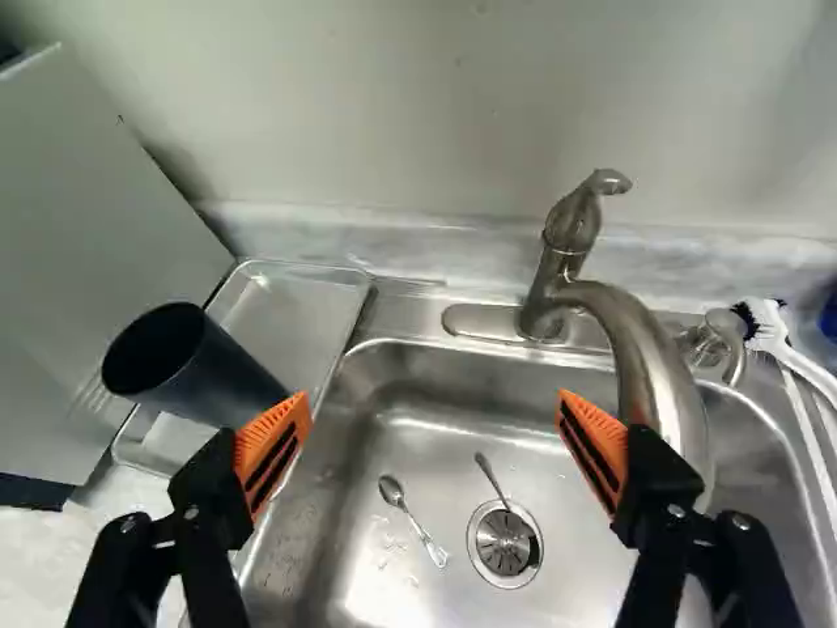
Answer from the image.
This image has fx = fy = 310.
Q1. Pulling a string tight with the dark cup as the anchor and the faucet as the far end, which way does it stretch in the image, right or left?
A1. right

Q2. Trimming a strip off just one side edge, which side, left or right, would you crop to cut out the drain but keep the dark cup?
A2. right

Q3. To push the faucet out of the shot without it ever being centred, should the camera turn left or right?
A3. left

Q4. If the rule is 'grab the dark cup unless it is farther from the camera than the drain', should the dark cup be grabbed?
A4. yes

